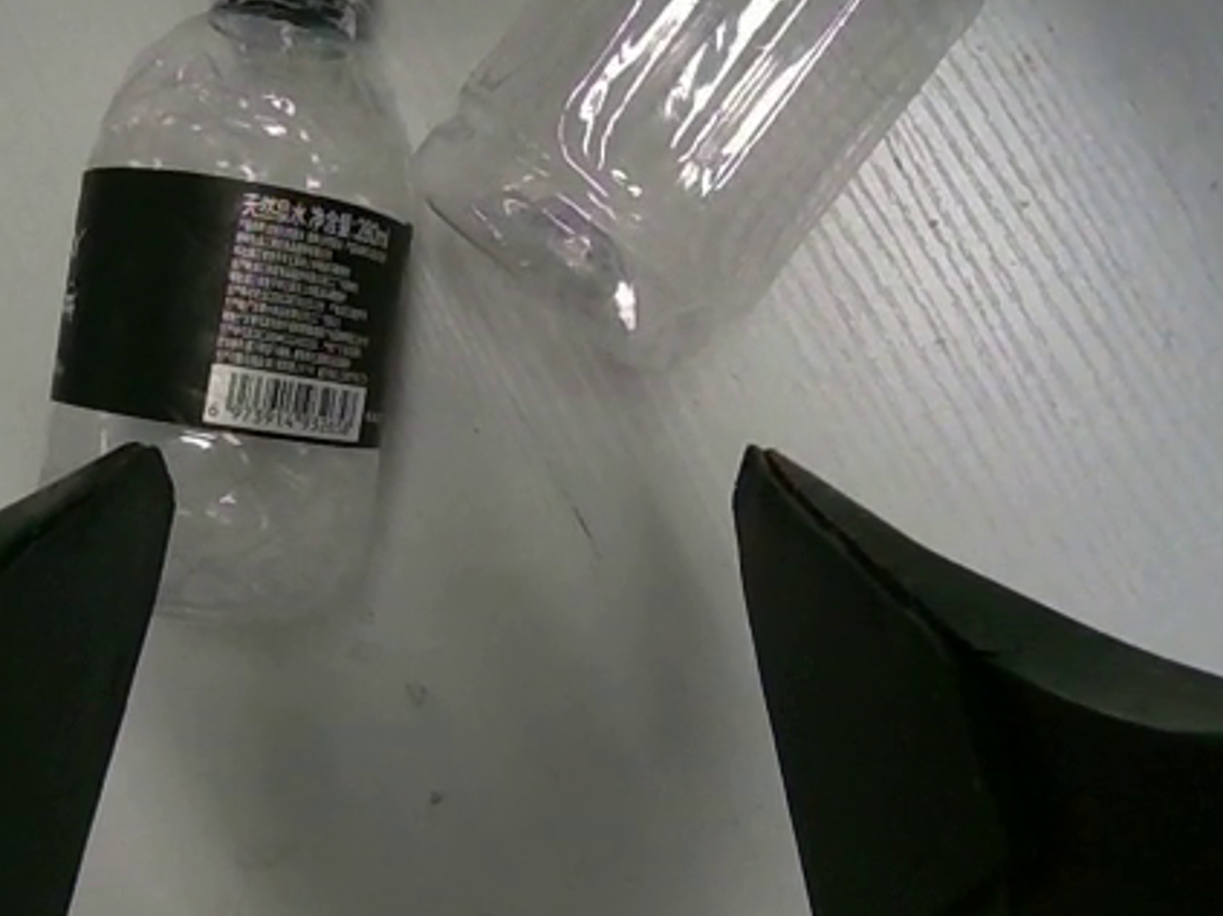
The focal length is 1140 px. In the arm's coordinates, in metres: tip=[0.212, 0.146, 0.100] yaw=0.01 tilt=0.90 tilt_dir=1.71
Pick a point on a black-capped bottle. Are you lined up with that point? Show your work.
Black-capped bottle: at (244, 258)
Where the gripper would land if lowered vertically: (533, 431)
Error right in the image: about -0.042 m
Error up in the image: about 0.031 m
Image right, in the arm's axes = (cos(yaw), sin(yaw)) = (cos(0.01), sin(0.01)) = (1.000, 0.010)
Image up, in the arm's axes = (-sin(yaw), cos(yaw)) = (-0.010, 1.000)
Move = error right * image right + error up * image up = -0.042 * (1.000, 0.010) + 0.031 * (-0.010, 1.000) = (-0.042, 0.031) m
Target = tip + move = (0.212, 0.146) + (-0.042, 0.031) = (0.170, 0.177) m
Length of the move = sqrt((-0.042)^2 + 0.031^2) = 0.052 m
Lined up (within 0.02 m)? 0.052 >= 0.02, so no
